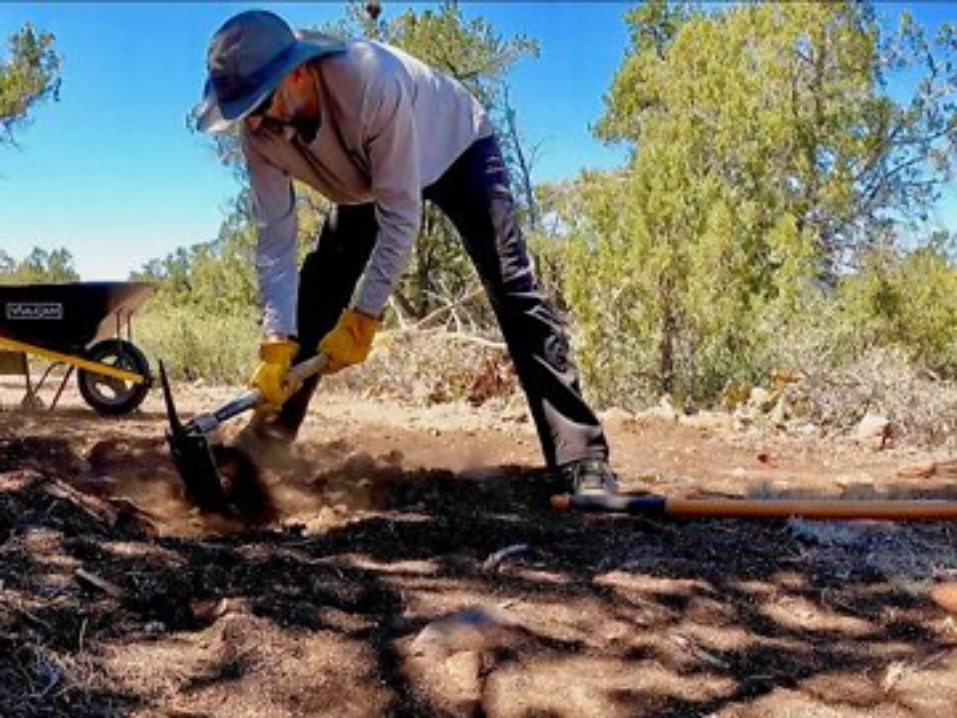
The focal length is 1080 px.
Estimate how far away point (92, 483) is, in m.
3.148
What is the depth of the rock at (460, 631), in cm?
171.1
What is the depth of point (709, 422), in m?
4.684
